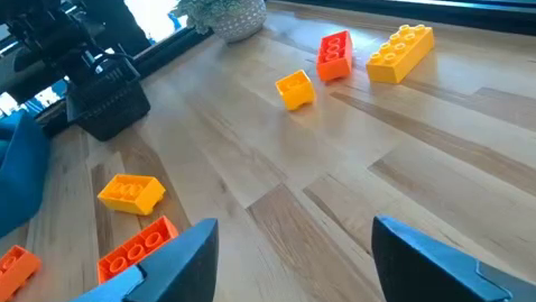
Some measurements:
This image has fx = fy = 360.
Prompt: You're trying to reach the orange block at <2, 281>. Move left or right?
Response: left

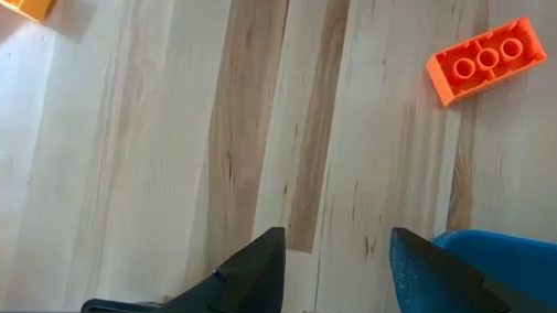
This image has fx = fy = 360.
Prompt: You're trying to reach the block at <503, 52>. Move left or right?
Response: right

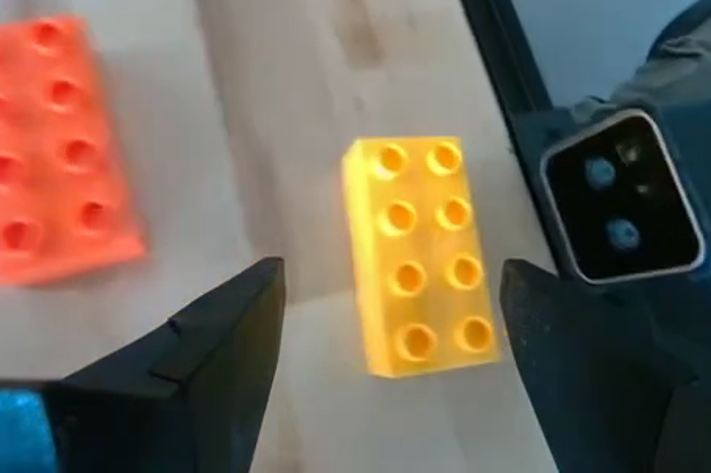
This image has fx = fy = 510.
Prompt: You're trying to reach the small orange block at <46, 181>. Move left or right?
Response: left

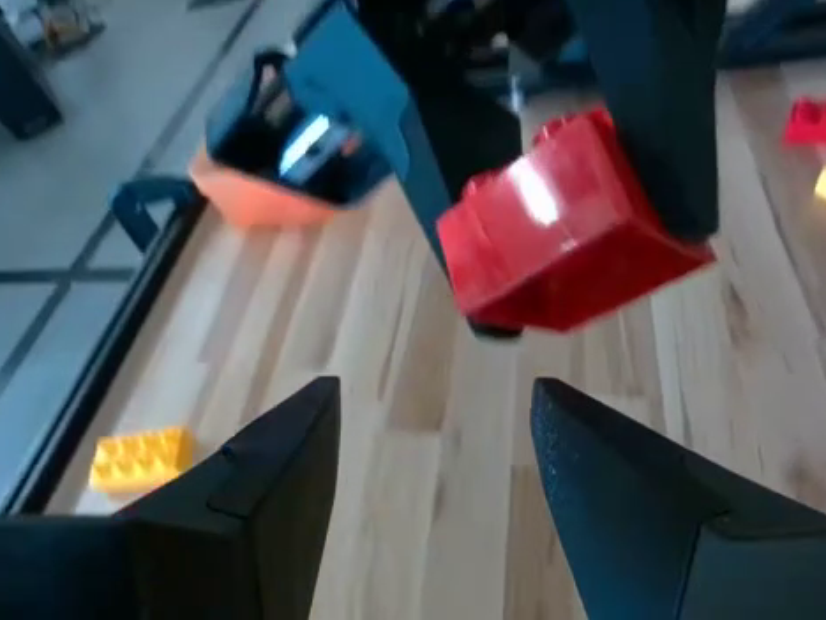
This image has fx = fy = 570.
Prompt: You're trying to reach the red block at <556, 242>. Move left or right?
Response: right

